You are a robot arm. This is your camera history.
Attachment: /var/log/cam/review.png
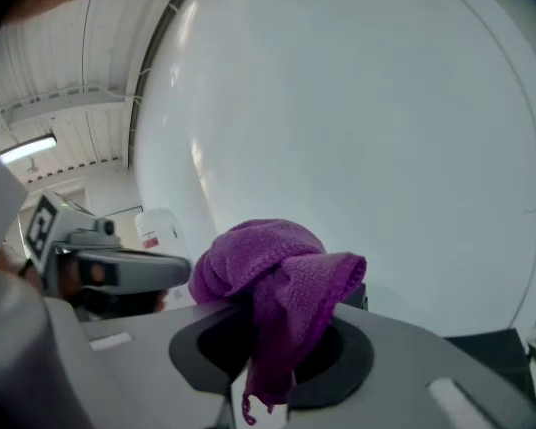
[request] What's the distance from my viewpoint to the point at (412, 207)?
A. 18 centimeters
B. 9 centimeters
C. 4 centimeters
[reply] A
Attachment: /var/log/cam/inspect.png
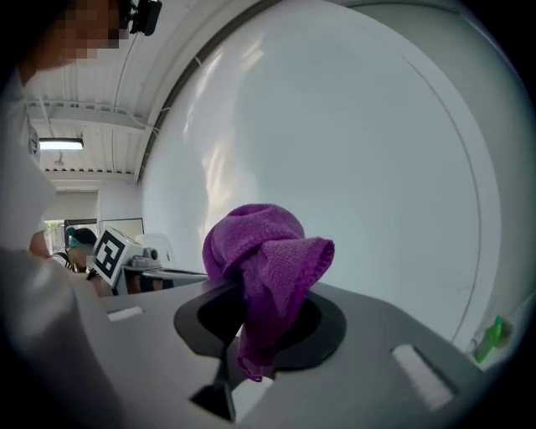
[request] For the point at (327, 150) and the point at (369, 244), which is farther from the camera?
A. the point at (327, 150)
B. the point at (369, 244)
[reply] A
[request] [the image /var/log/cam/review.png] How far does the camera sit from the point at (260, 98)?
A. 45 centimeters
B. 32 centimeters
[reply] B
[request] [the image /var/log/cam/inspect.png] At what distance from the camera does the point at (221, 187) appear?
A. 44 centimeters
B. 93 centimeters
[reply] A
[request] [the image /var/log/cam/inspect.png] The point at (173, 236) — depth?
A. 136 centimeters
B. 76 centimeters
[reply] B
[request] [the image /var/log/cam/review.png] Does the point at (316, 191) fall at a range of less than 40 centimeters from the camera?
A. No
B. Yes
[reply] B
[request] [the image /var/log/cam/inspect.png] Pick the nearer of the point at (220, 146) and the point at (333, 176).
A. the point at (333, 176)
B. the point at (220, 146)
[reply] A
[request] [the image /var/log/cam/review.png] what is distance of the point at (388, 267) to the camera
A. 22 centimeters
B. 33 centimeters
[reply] A
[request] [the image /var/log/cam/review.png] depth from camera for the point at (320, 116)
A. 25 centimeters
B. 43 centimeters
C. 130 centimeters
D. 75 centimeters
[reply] A
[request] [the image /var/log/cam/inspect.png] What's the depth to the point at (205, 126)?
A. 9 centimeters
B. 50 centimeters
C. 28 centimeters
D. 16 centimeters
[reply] B
